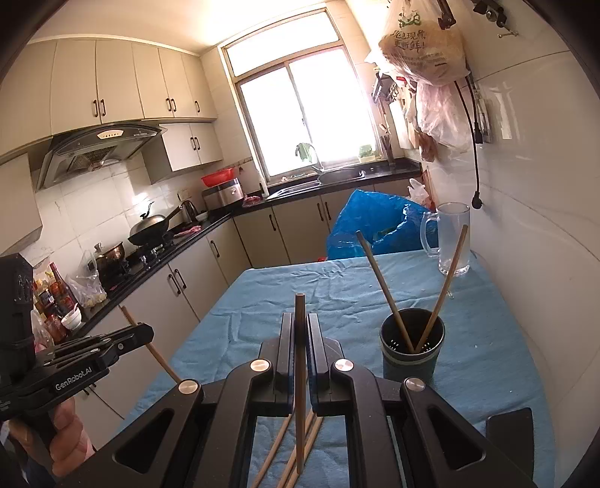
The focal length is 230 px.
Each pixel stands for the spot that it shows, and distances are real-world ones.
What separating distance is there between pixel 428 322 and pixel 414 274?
0.863ft

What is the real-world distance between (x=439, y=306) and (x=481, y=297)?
0.225 m

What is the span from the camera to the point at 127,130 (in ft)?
3.031

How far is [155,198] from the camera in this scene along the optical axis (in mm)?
1641

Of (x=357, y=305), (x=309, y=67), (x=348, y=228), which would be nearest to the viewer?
(x=357, y=305)

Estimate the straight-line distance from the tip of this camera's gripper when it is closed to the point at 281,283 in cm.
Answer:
50.5

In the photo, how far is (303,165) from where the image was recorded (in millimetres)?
2078

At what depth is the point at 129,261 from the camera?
128.7 cm

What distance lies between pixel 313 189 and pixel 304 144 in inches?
19.54

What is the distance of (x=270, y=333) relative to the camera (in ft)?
1.498

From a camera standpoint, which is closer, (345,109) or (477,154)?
(477,154)

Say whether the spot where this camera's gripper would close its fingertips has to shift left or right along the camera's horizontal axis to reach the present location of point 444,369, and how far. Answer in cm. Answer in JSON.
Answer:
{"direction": "right", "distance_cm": 21.8}

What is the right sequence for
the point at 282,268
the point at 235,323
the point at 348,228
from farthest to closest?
the point at 348,228 → the point at 282,268 → the point at 235,323

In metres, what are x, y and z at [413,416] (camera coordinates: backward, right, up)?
(-0.050, 0.035, -0.046)

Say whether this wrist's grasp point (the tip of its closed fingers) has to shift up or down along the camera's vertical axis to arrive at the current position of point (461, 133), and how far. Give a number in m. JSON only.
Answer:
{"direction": "up", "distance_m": 0.404}

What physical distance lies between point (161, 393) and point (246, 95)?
8.059 ft

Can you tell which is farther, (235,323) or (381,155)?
(381,155)

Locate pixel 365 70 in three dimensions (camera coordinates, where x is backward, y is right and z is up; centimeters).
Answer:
(-140.8, 59.5, 162.9)

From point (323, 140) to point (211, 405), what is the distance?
2.196 m

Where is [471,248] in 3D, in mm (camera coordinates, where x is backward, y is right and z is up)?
(-674, 658, 44)

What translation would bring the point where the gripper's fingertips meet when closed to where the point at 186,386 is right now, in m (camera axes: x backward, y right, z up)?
(0.065, -0.039, -0.007)

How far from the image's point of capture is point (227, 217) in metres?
1.713

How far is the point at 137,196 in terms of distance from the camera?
146.4 cm

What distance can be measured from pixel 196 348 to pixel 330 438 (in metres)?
0.358

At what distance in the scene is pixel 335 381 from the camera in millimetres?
75

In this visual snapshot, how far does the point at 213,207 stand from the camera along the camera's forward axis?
1747 millimetres

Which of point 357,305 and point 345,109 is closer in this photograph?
point 357,305
